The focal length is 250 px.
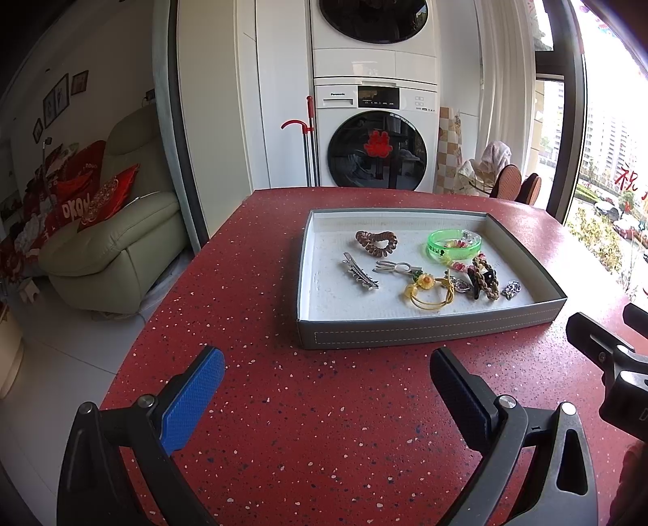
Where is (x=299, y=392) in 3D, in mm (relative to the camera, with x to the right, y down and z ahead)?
(-21, 88, 176)

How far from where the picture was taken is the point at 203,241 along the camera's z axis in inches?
43.65

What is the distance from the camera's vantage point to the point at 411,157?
1.09 meters

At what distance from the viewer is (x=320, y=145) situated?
1.09 metres

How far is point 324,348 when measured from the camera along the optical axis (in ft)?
0.67

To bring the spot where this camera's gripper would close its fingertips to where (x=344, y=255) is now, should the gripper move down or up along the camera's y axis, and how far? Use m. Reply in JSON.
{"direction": "up", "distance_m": 0.060}

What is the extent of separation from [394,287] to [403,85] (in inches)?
44.21

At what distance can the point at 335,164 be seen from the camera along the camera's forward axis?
45.18 inches

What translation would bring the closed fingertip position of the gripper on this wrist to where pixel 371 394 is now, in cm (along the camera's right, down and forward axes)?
(3.4, 5.4, 4.1)

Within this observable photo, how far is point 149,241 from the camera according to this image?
827 millimetres

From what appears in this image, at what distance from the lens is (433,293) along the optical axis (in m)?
0.25

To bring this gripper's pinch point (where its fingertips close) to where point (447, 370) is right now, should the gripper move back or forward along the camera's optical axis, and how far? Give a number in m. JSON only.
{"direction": "back", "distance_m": 0.041}

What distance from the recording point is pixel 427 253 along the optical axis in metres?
0.31

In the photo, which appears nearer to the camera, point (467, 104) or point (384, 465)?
point (384, 465)

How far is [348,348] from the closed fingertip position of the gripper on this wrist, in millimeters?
82

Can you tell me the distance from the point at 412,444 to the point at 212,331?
0.20m

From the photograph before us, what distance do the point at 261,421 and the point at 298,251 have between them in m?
0.22

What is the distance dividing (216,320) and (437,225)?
334 millimetres

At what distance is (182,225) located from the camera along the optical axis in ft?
3.50

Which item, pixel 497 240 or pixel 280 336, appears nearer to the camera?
pixel 280 336

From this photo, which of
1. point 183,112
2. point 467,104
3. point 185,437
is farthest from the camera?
point 467,104

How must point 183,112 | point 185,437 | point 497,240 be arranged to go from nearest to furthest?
point 185,437
point 497,240
point 183,112

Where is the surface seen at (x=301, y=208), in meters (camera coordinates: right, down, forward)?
(-0.046, -0.127, 0.451)

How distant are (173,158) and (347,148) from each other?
80.5 cm

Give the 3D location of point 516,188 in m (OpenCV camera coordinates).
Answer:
(0.720, -0.336, 0.704)

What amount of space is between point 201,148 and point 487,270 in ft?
3.43

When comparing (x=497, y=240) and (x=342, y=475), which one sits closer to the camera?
(x=342, y=475)
